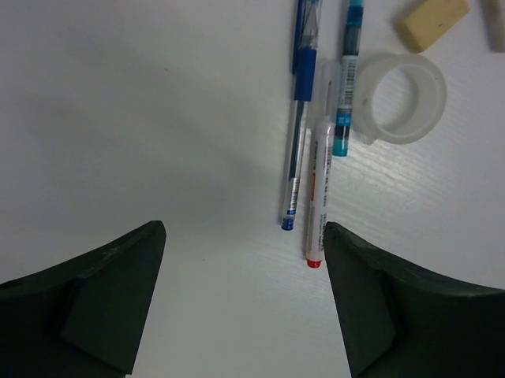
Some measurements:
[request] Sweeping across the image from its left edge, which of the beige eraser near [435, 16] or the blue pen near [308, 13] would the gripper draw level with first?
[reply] the blue pen
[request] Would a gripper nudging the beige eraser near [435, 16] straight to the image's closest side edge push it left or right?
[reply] right
